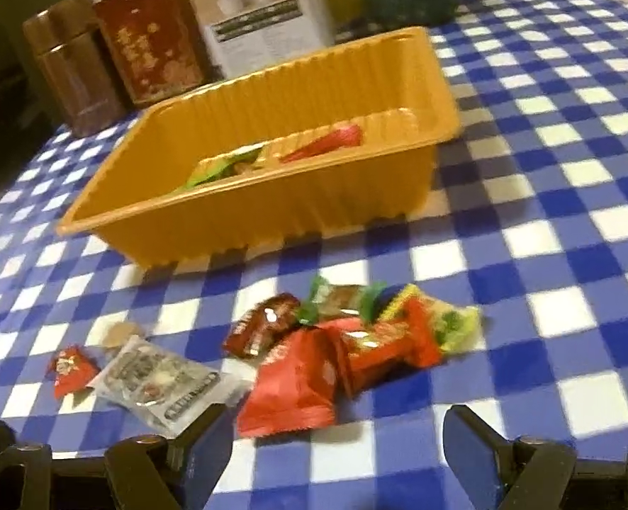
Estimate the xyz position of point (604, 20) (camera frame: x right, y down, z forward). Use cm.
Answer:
(34.1, -28.6, 51.9)

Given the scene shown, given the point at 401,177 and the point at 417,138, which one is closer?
the point at 417,138

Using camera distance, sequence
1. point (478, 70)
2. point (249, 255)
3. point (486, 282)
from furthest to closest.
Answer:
1. point (478, 70)
2. point (249, 255)
3. point (486, 282)

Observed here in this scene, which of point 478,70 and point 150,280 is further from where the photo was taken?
point 478,70

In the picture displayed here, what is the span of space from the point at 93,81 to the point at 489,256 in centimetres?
60.0

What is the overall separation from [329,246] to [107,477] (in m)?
0.262

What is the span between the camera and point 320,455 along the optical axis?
0.218 metres

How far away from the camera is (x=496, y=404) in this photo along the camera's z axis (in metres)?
0.209

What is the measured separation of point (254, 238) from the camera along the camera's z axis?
1.165ft

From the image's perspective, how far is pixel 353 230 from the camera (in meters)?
0.339

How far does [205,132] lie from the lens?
0.490 m

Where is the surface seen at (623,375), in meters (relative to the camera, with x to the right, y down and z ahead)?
(0.133, 0.051, 0.197)

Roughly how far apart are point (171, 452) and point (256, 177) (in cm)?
21.8

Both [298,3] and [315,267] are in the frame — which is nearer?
[315,267]

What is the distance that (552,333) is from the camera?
228mm

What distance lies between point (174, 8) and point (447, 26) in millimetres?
344

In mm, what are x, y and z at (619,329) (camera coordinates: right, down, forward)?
(142, 33, 216)

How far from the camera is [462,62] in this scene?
508 mm

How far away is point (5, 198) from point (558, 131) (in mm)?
640

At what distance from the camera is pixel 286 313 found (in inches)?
10.99

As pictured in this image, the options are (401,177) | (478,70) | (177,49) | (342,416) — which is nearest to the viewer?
(342,416)

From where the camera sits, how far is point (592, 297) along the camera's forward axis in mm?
236

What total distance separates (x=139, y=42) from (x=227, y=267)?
0.443 meters
